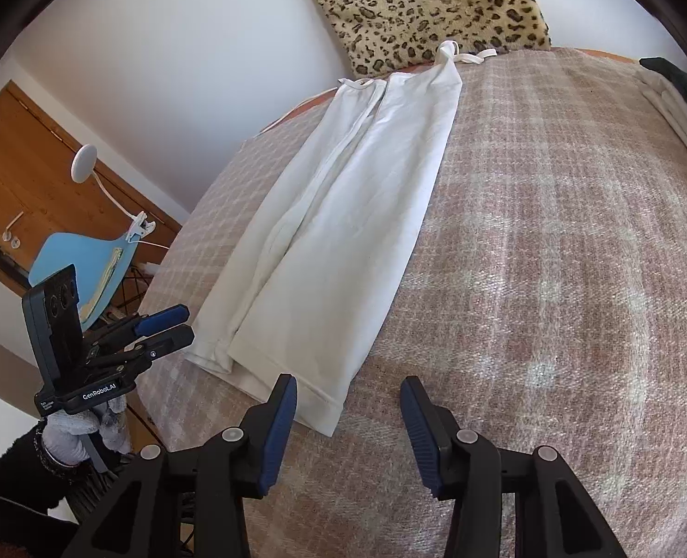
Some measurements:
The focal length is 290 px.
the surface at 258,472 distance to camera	5.9 cm
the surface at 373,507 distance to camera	9.0 cm
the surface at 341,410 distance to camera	12.6 cm
